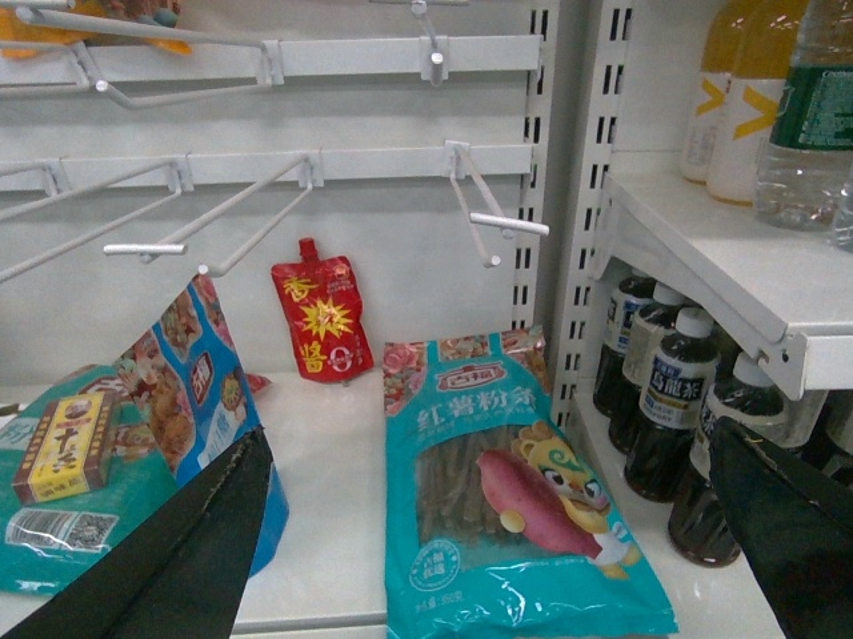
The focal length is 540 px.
[request] Assuming the axes x right, y down, z forward, what is the location of the red pouch in centimetres relative to the camera?
[reply] [-14.0, -4.8, 63.1]
